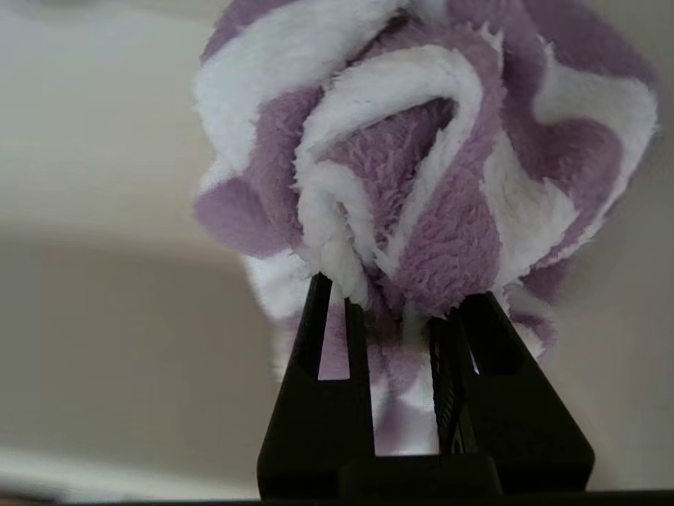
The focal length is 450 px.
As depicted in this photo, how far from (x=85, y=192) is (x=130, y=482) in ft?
0.463

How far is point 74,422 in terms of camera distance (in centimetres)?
21.0

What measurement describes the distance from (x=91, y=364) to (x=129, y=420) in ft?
0.119

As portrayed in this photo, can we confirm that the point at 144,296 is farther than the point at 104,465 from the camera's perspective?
Yes

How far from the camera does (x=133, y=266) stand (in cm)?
25.5

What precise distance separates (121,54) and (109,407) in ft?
0.537

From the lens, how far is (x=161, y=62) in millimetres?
209

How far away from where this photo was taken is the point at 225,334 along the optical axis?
0.232 meters

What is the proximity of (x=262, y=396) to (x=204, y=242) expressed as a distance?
84mm

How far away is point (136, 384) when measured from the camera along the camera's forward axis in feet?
0.720

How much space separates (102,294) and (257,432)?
0.387 ft

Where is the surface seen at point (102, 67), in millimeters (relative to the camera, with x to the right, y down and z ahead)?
(-110, -87, 215)

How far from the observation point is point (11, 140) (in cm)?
23.6

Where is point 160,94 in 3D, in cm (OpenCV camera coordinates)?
(-8.2, -7.4, 21.5)

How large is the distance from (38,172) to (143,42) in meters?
0.090

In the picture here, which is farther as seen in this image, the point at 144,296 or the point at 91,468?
the point at 144,296

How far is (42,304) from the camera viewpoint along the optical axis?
0.244 metres

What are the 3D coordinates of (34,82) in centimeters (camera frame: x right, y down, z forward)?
(-14.7, -8.3, 22.5)

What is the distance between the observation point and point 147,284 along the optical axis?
0.247 m

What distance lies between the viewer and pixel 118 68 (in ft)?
0.702
